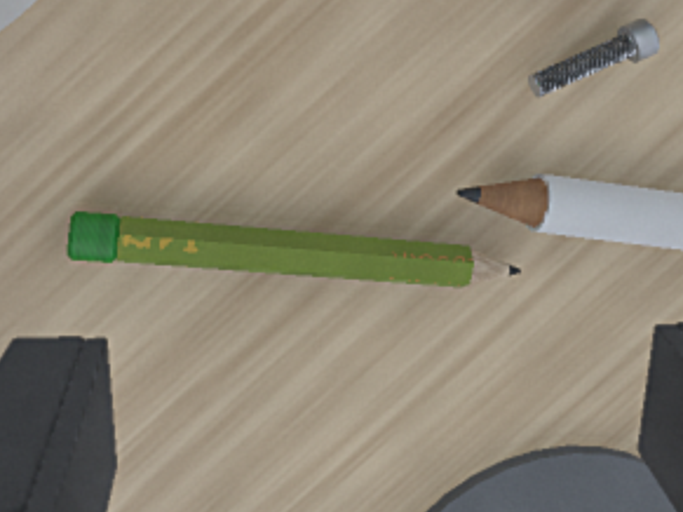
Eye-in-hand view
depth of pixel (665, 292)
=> 24.4 centimetres
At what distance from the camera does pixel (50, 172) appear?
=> 19.9 centimetres
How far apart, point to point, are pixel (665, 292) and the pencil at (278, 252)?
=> 10.7 centimetres
